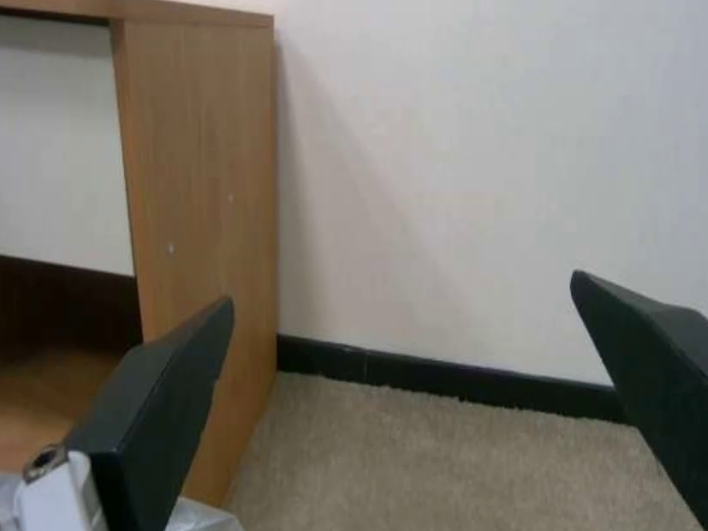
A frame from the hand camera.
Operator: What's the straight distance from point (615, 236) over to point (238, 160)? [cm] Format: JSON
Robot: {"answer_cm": 51.9}
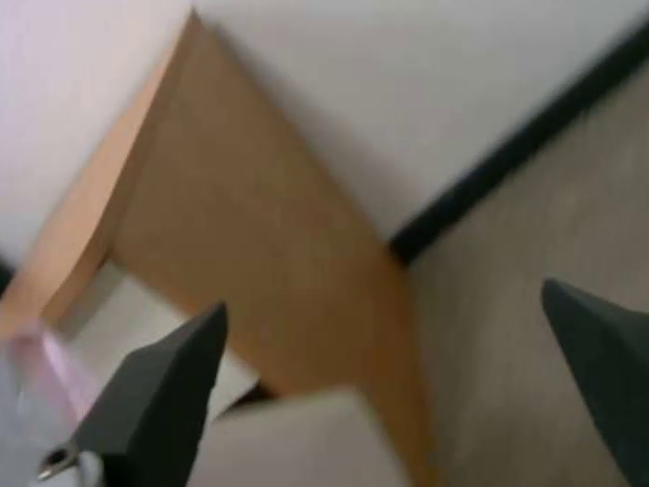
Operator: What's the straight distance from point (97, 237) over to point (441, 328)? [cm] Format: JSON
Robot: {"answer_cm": 47.2}
